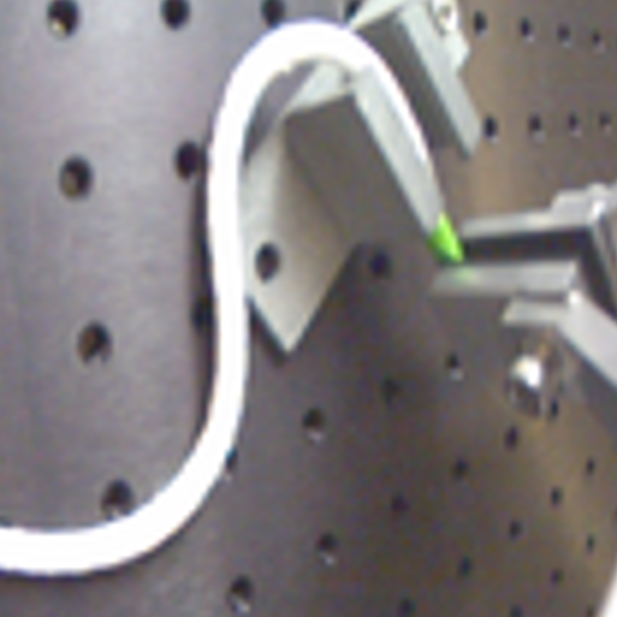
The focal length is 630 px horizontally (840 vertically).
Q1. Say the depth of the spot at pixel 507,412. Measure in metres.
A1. About 0.189m from the camera.

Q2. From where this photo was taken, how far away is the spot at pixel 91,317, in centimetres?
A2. It's about 11.6cm away.

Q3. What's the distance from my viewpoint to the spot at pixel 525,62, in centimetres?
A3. Looks like 19.0cm.

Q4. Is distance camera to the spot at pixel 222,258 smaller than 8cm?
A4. no

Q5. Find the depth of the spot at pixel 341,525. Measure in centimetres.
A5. It's 15.3cm away.

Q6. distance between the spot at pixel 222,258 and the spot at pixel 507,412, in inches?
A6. About 4.3in.

